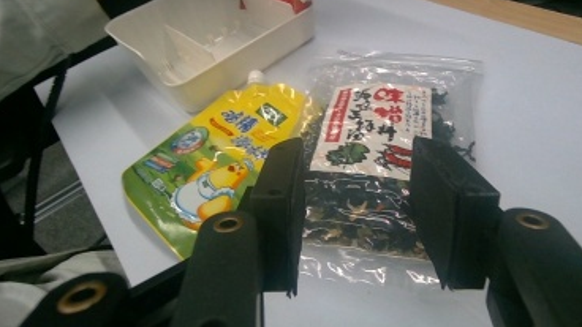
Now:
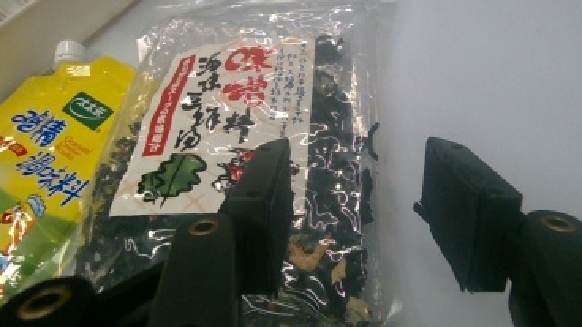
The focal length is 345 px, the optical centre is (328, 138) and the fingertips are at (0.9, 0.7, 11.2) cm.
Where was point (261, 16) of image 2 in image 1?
[392, 71]
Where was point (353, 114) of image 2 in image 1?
[457, 135]
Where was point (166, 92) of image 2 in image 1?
[335, 108]
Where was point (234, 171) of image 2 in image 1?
[388, 155]
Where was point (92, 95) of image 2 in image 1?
[274, 105]
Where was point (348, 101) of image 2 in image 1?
[454, 128]
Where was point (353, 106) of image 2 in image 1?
[457, 131]
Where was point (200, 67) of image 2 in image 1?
[355, 96]
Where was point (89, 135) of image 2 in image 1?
[273, 129]
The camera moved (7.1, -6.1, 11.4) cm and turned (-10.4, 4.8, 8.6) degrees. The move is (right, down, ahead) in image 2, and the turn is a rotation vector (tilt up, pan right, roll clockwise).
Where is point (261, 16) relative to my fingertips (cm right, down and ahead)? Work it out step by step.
Same point in image 1: (392, 71)
Lens distortion: small
With the camera's turn undone = (392, 71) rotated by (10.4, -4.8, -8.6) degrees = (349, -3)
Parallax in x = 349 - 261 = 88 px
Pixels from centre = 349 - 328 = 21 px
Depth = (focal length * move right - pixels from centre * move ahead) / parallax = (345 * 7.1 - 21 * 11.4) / 88 = (2449.5 - 239.4) / 88 = 2210.1 / 88 = 25.1 cm
Right of the camera = (x - centre x) * depth / focal length = (261 - 328) * 25.1 / 345 = -4.9 cm
Down from the camera = (y - centre y) * depth / focal length = (16 - 138) * 25.1 / 345 = -8.9 cm
From the fingertips = (right, down, depth) - fingertips = (-4.9, -8.9, 25.1) - (0.9, 0.7, 11.2) = (-5.8, -9.6, 13.9) cm
Between the fingers? no
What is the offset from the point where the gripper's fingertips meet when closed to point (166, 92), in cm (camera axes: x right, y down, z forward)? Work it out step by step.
Same point in image 1: (335, 108)
Lens distortion: small
With the camera's turn undone = (335, 108) rotated by (10.4, -4.8, -8.6) degrees = (296, 45)
Parallax in x = 296 - 166 = 130 px
Pixels from centre = 296 - 328 = -32 px
Depth = (focal length * move right - pixels from centre * move ahead) / parallax = (345 * 7.1 - (-32) * 11.4) / 130 = (2449.5 - (-364.8)) / 130 = 2814.3 / 130 = 21.6 cm
Right of the camera = (x - centre x) * depth / focal length = (166 - 328) * 21.6 / 345 = -10.1 cm
Down from the camera = (y - centre y) * depth / focal length = (92 - 138) * 21.6 / 345 = -2.9 cm
From the fingertips = (right, down, depth) - fingertips = (-10.1, -2.9, 21.6) - (0.9, 0.7, 11.2) = (-11.0, -3.6, 10.4) cm
Between the fingers? no
